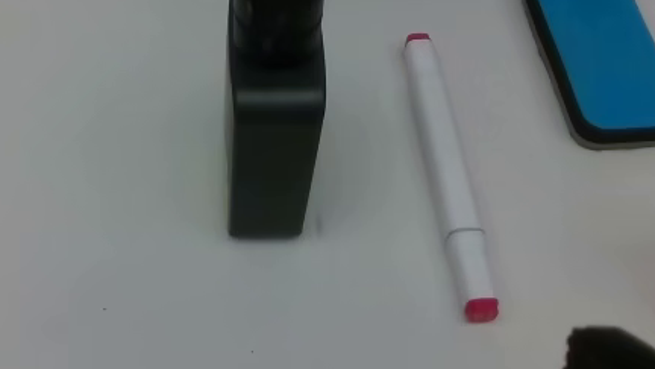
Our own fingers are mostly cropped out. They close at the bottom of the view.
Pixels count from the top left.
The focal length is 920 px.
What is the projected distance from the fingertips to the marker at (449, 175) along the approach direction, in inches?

10.9 inches

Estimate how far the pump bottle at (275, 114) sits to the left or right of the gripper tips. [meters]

right 0.017 meters

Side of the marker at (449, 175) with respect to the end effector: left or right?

right

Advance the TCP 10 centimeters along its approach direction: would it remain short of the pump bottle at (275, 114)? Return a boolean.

true

